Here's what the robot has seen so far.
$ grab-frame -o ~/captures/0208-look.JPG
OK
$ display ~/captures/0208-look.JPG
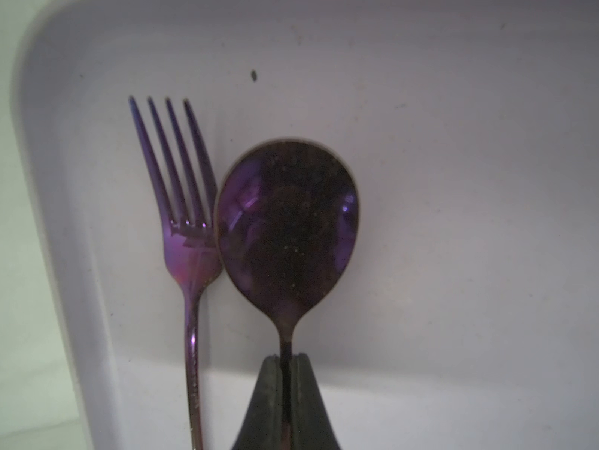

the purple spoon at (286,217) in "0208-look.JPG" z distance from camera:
7 centimetres
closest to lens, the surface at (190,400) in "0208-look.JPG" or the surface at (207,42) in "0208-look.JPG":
The surface at (207,42) in "0208-look.JPG"
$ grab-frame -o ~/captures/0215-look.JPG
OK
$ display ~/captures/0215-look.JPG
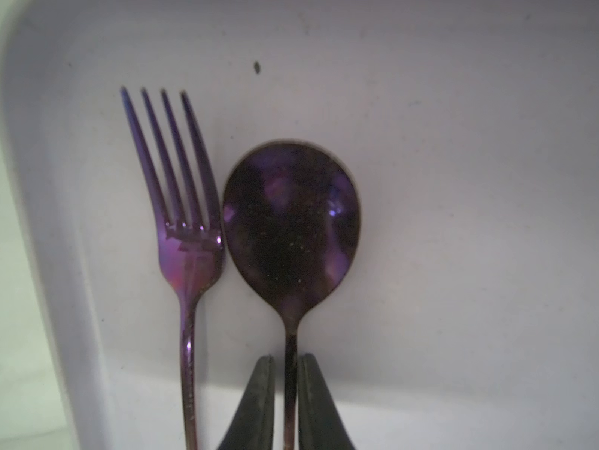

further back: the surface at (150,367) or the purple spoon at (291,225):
The surface at (150,367)
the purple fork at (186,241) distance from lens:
8 centimetres
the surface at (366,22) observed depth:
7 centimetres
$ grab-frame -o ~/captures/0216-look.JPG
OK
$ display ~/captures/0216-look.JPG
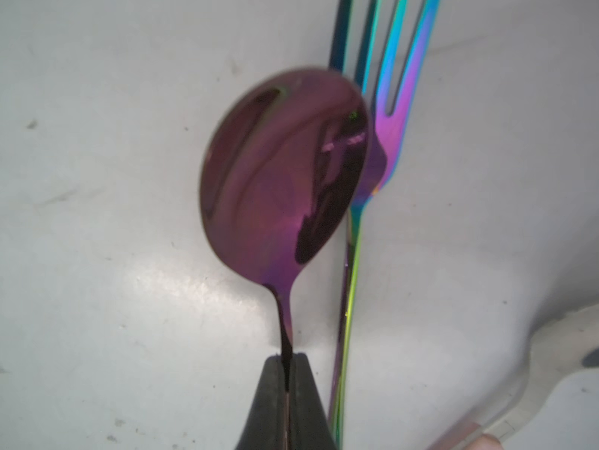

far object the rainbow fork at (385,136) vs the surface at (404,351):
The surface at (404,351)
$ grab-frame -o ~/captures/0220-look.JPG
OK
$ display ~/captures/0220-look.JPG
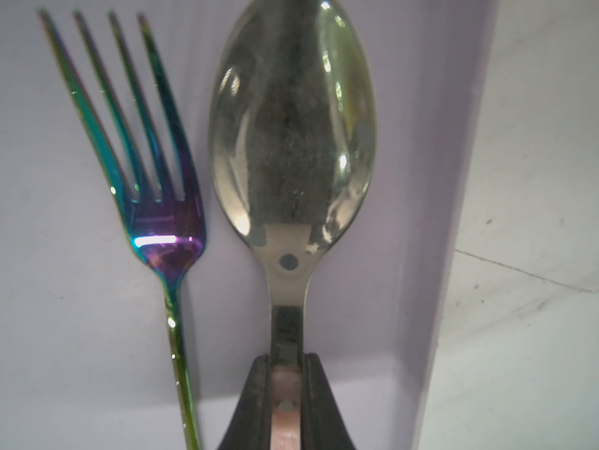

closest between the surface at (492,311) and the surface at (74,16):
The surface at (74,16)
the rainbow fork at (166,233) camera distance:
7 centimetres
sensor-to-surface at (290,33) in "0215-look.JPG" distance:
7 centimetres
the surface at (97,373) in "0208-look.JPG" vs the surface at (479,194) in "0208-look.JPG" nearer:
The surface at (479,194) in "0208-look.JPG"
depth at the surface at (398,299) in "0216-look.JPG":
10 centimetres
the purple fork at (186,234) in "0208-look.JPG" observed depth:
9 centimetres
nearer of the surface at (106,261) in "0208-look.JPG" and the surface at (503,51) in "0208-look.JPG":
The surface at (503,51) in "0208-look.JPG"
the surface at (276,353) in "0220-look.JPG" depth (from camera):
8 centimetres
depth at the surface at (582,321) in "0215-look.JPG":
9 centimetres
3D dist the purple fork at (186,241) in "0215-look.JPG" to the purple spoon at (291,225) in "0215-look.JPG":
4 centimetres
